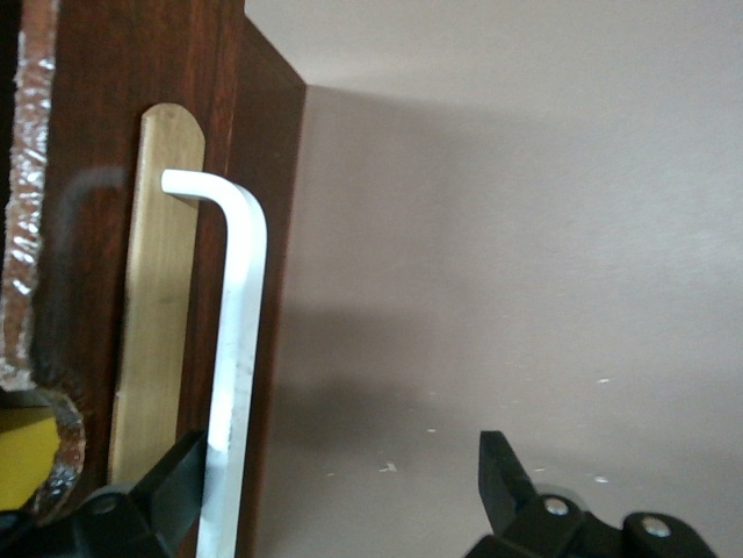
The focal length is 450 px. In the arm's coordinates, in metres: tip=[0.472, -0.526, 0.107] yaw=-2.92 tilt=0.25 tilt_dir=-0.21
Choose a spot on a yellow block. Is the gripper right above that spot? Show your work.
Yellow block: pixel (29, 441)
Going straight down, the gripper lands at: (401, 387)
Error right in the picture ≈ -0.084 m
Error up in the picture ≈ 0.016 m (measured parallel to the ground, though from here the point appears below the landing spot)
Picture right, in the arm's axes = (cos(yaw), sin(yaw)) = (cos(-2.92), sin(-2.92)) = (-0.976, -0.220)
Picture up, in the arm's axes = (-sin(yaw), cos(yaw)) = (0.220, -0.976)
Move = error right × picture right + error up × picture up = -0.084 × (-0.976, -0.220) + 0.016 × (0.220, -0.976) = (0.086, 0.003) m
Target = tip + move = (0.472, -0.526) + (0.086, 0.003) = (0.558, -0.523) m
Length of the move = √(0.086² + 0.003²) = 0.086 m
Lined up (within 0.02 m)? 0.086 ≥ 0.02, so no
